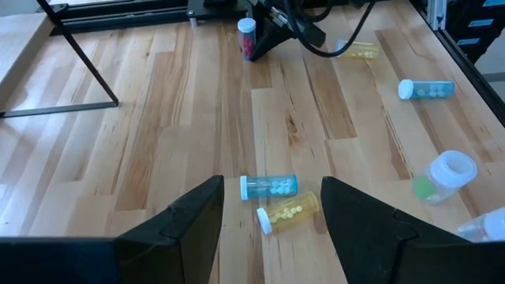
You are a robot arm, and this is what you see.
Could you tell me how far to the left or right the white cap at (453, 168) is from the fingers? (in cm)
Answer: Right 17.0cm.
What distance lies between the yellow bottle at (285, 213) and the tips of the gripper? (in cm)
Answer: 17.4cm.
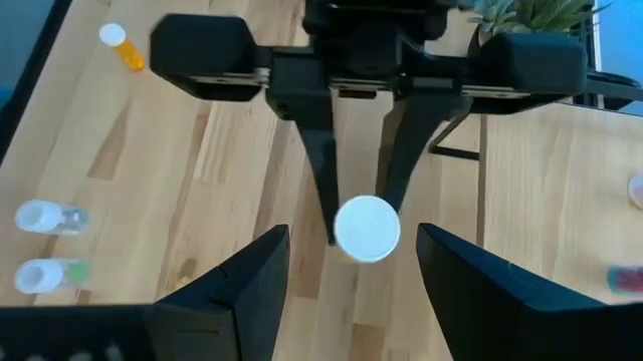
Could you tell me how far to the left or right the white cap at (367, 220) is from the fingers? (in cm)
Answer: Right 0.5cm.
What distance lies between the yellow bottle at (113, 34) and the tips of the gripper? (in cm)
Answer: 42.0cm.
